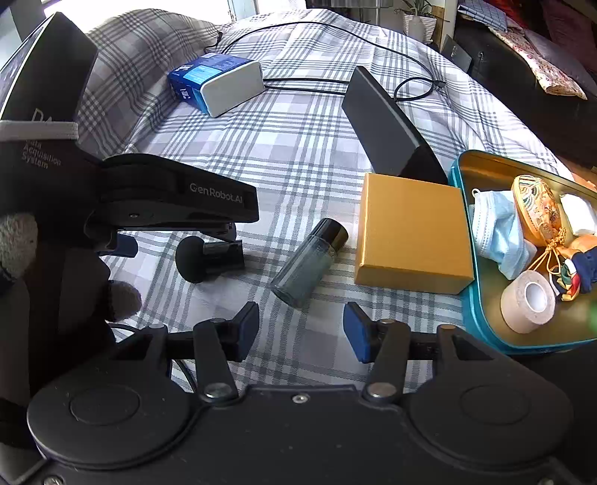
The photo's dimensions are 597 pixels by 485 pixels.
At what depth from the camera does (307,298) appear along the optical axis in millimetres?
204

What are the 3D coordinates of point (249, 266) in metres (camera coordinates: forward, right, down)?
(0.229, -0.043, 0.019)

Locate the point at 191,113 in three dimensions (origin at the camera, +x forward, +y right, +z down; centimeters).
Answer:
(39.0, -17.5, -20.8)

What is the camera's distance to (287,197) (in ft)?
0.866

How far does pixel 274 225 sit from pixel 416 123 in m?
0.232

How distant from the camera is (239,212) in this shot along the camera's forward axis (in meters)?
0.133

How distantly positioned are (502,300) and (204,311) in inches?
9.79

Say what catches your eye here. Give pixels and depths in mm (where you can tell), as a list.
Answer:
- embroidered pouch (535,209): 188 mm
- yellow box (412,233): 189 mm
- tape roll (528,302): 172 mm
- small glass bottle (308,261)
- face mask (496,228): 184 mm
- teal tin (470,299): 173 mm

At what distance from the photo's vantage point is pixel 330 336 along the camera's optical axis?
0.627 feet

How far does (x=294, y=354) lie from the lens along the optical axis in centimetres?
18.7

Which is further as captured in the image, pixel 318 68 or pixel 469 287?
pixel 318 68

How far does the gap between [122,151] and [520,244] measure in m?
0.497

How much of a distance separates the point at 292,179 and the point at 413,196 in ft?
0.405

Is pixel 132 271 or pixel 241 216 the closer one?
pixel 241 216

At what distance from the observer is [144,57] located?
13.49 inches

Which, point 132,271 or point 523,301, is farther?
point 132,271

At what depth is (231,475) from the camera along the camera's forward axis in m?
0.034

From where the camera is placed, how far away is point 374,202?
20.4 cm
